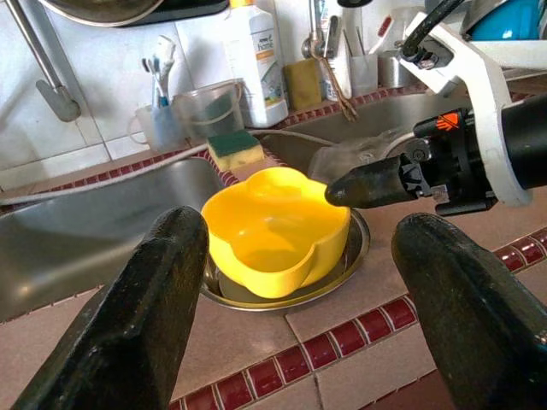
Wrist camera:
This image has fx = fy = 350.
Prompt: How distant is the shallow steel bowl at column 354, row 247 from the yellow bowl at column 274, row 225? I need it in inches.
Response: 2.7 in

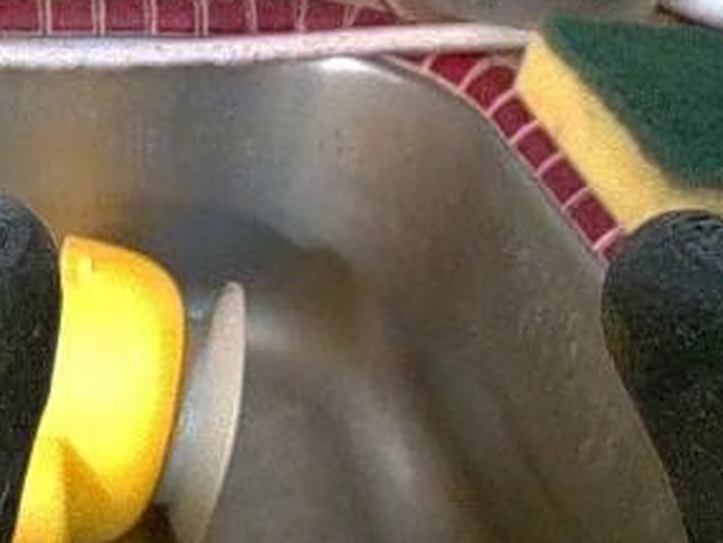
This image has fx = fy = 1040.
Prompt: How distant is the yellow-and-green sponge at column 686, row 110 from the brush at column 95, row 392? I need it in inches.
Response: 7.6 in

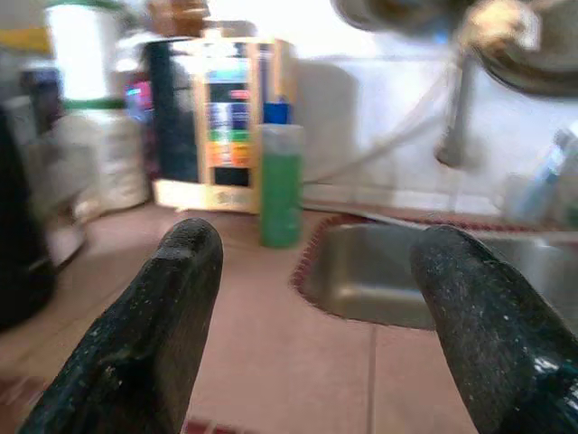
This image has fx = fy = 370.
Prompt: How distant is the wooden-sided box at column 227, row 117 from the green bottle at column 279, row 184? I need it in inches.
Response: 6.0 in

